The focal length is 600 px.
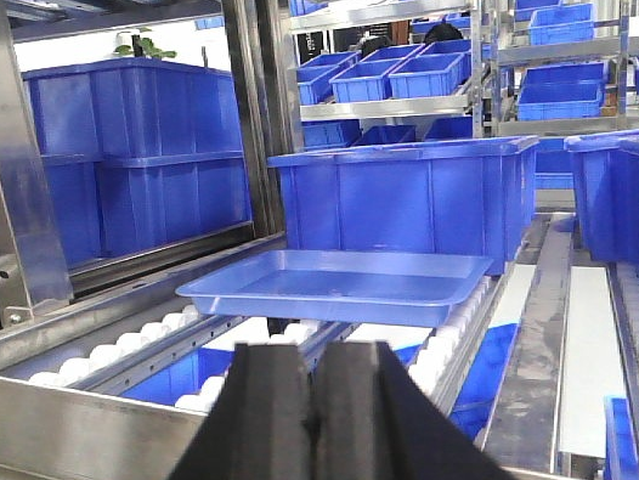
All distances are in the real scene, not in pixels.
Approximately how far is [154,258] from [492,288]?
0.507 meters

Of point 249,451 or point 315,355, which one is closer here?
point 249,451

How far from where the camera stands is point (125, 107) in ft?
3.084

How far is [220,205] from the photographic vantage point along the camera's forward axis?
112.9 cm

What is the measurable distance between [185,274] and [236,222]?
36.8 cm

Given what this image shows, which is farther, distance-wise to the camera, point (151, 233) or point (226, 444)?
point (151, 233)

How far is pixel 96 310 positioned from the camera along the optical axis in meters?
0.654

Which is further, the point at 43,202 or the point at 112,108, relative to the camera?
the point at 112,108

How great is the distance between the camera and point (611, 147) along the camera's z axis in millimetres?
755

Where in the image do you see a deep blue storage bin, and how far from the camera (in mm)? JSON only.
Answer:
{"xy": [405, 198], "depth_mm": 773}

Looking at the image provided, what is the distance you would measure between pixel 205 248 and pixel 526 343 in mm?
662

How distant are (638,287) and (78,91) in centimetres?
88.1

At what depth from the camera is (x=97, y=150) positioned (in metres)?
0.990

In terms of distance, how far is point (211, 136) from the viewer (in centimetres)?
110.6

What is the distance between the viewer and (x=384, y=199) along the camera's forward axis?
2.574 ft

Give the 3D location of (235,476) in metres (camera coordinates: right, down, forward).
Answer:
(-0.011, 0.031, 0.079)

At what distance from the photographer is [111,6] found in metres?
1.235

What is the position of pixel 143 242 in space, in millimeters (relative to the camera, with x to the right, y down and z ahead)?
(-297, 4, 991)
